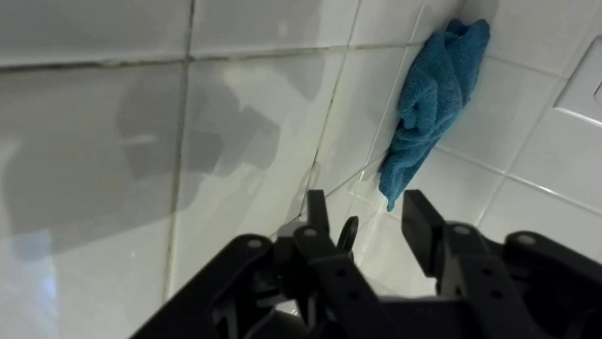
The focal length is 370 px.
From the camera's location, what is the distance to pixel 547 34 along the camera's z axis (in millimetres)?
350

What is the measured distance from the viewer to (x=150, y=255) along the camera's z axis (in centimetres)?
13.3

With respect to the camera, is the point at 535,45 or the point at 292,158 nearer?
the point at 292,158

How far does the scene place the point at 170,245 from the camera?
0.140 metres

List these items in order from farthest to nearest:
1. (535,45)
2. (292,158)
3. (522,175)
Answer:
1. (522,175)
2. (535,45)
3. (292,158)

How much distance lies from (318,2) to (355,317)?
0.412 feet

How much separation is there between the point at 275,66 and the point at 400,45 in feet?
0.519

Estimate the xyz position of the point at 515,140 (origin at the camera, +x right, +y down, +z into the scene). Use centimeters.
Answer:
(22.3, -3.0, 39.0)

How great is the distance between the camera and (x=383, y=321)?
7.6cm

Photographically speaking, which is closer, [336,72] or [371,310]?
[371,310]

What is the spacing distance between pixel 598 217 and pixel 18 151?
18.33 inches

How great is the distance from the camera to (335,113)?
22.2cm

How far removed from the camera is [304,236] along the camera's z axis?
12.3 cm

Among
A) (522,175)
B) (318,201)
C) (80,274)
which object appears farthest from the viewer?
(522,175)

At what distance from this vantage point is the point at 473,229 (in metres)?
0.128

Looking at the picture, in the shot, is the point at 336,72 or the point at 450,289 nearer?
the point at 450,289

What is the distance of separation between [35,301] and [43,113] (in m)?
0.054

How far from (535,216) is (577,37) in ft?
0.597

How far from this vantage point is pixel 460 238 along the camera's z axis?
0.121m

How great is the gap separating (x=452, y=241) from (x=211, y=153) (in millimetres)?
88

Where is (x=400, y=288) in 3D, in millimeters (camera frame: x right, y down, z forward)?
(138, 166, 523)

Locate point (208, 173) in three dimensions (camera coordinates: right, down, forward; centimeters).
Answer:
(-3.5, 0.2, 14.1)

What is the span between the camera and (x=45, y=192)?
3.49 inches
